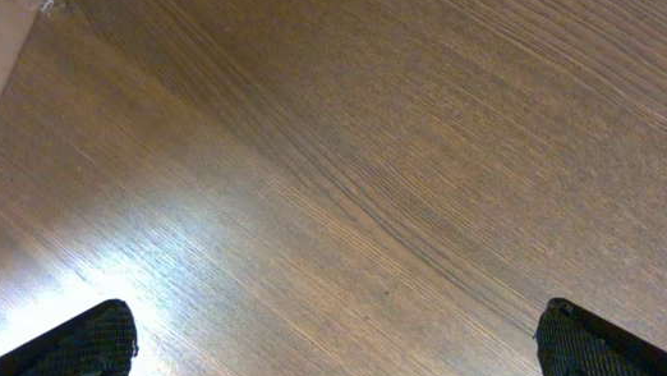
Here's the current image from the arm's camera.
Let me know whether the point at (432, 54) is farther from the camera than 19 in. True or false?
false
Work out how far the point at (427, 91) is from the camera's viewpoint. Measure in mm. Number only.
298
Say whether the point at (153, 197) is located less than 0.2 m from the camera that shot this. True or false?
false
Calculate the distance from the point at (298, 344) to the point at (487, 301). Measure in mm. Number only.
155
